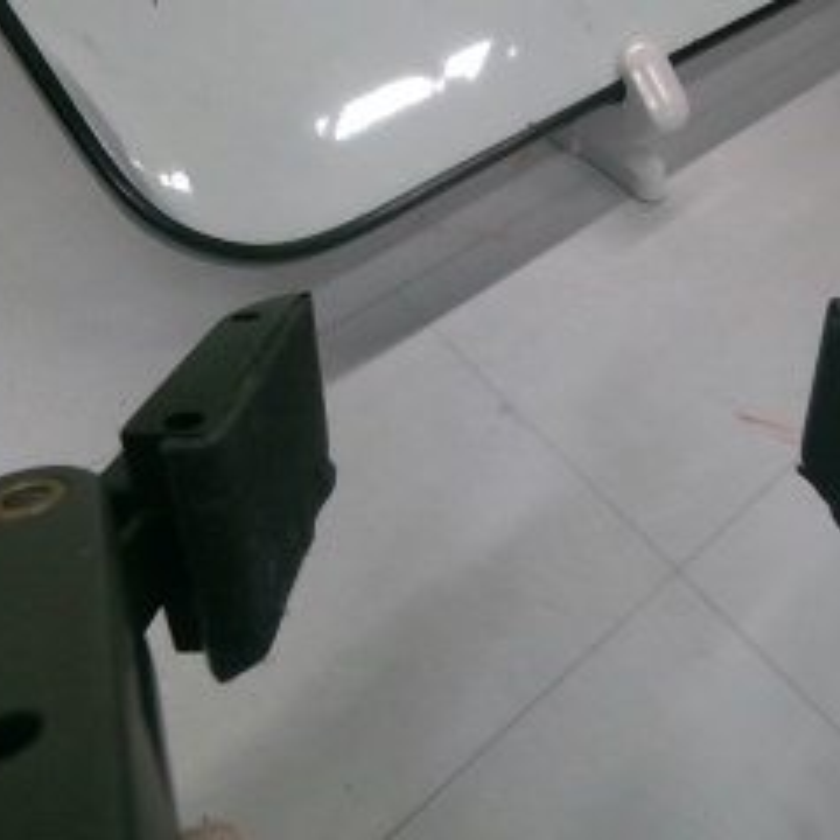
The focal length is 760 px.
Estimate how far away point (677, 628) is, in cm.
14.3
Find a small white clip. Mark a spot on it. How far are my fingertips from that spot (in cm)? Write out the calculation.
Where the fingertips would meet: at (555, 387), depth ~ 10.8 cm
Small white clip: at (610, 134), depth ~ 19.8 cm
Forward = object depth - fingertip depth = 19.8 - 10.8 = 9.0 cm
Right of the fingertips ~ 1.8 cm
Down from the fingertips ~ -7.0 cm
Distance = sqrt(forward**2 + right**2 + down**2) = sqrt(9.0**2 + 1.8**2 + (-7.0)**2) = 11.5 cm
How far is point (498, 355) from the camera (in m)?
0.176
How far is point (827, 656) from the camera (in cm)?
14.2
